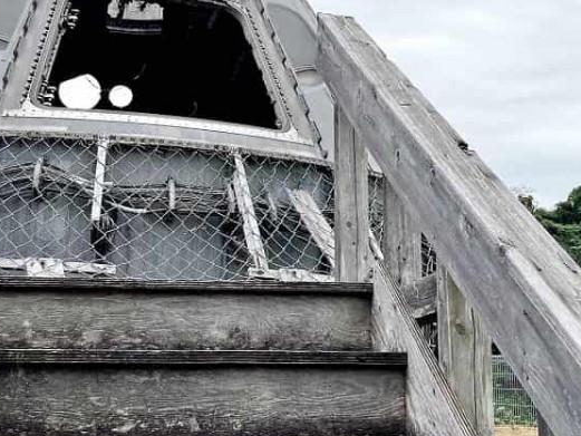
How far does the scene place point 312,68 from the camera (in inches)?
303

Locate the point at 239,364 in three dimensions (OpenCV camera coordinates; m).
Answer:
(-0.12, 0.34, 2.27)

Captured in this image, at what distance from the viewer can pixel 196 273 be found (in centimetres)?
558

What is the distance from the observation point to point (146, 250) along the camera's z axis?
5590 millimetres

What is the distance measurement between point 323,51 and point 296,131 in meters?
3.77

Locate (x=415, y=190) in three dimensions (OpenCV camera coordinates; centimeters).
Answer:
(29, -7, 224)

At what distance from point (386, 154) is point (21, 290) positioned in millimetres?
992

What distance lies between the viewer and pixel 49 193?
552 cm

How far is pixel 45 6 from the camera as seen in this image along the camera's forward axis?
7066 mm

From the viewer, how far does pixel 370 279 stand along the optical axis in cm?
279

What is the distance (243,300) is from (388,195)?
0.51 meters

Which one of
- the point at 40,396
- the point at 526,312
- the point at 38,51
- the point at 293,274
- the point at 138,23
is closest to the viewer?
the point at 526,312

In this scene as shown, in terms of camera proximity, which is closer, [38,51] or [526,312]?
[526,312]

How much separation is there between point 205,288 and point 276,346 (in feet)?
0.79

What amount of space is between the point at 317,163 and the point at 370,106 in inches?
152

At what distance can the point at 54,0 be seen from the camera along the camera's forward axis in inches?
281

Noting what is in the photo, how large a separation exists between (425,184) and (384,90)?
0.38 metres

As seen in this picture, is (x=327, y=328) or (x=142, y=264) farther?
(x=142, y=264)

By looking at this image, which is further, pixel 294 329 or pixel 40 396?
pixel 294 329

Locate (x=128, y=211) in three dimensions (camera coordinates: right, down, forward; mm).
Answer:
(-920, -41, 5562)

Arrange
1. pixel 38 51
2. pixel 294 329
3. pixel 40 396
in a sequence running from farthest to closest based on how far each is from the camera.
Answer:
pixel 38 51, pixel 294 329, pixel 40 396

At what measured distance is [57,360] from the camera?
2.19 metres

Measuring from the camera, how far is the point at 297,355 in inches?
90.5
